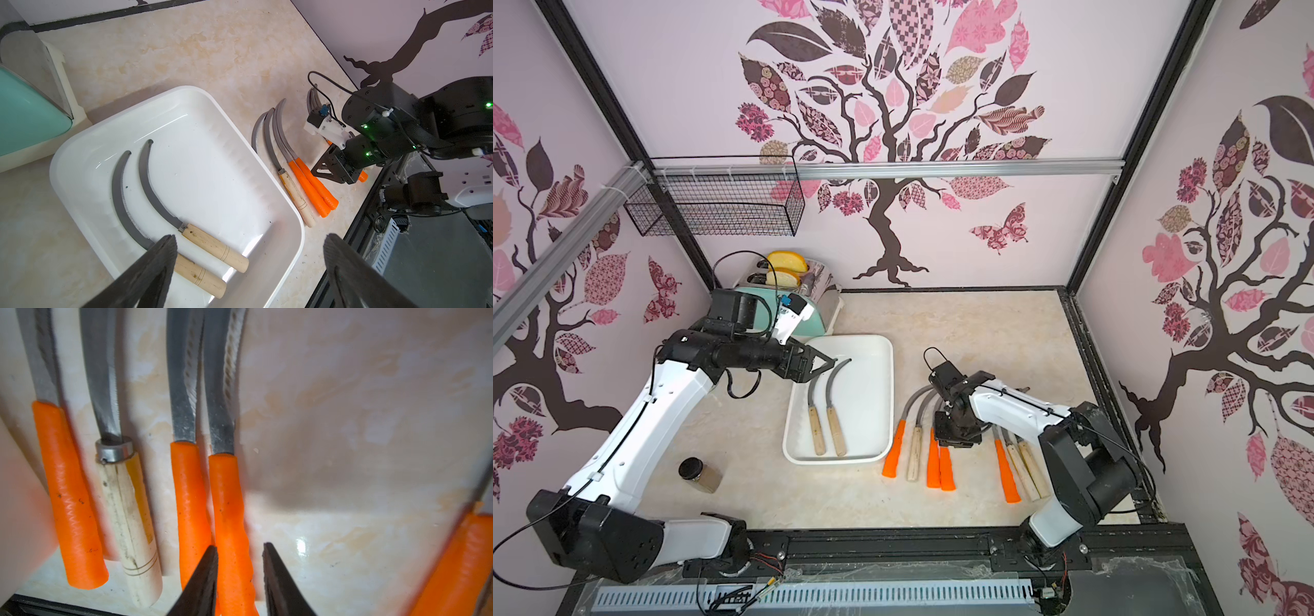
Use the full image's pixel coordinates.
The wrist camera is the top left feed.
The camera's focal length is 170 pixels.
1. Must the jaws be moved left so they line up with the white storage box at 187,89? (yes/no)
yes
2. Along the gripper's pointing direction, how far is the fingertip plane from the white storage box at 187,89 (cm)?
About 26.1 cm, forward only.
